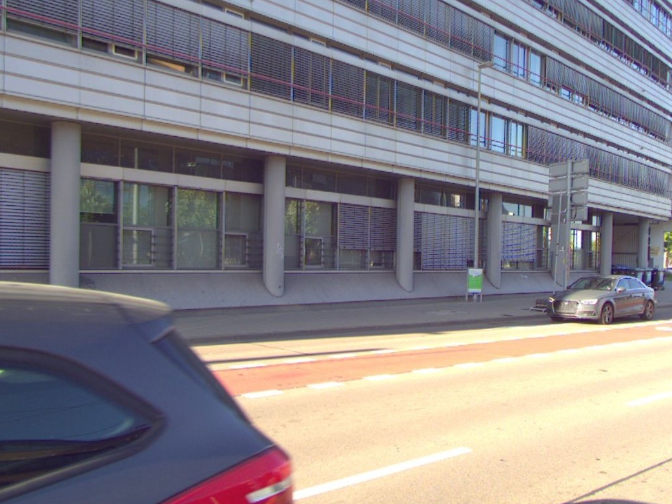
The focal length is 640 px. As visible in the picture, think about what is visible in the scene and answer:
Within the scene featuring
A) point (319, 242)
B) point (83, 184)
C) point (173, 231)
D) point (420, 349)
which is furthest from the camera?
point (319, 242)

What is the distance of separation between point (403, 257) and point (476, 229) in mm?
3462

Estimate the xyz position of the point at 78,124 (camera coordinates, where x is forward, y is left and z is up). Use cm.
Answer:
(1449, 575, 274)

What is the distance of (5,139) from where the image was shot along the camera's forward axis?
559 inches

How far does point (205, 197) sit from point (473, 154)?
36.4ft

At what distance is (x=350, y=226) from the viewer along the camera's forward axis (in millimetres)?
21411

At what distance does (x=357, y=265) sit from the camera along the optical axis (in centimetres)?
2199

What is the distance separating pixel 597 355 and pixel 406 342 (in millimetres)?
3634

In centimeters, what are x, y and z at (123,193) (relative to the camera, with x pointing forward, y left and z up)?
(1620, 531, 141)

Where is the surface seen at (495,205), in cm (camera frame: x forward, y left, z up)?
(2683, -670, 187)

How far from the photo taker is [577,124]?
3073 centimetres

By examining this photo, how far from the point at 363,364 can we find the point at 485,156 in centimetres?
1676

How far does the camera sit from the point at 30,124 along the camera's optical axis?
14551 mm

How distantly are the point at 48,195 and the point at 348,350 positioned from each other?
7940 mm

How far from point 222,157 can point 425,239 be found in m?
9.31

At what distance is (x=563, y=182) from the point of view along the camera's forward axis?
2427 cm

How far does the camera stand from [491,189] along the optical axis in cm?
2686

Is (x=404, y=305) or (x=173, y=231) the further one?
(x=404, y=305)

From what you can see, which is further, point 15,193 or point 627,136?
point 627,136

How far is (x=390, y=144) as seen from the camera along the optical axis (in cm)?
2109

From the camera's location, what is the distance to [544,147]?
94.2ft

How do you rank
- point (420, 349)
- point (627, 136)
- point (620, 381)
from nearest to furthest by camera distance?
point (620, 381) < point (420, 349) < point (627, 136)

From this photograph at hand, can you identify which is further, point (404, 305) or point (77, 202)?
point (404, 305)
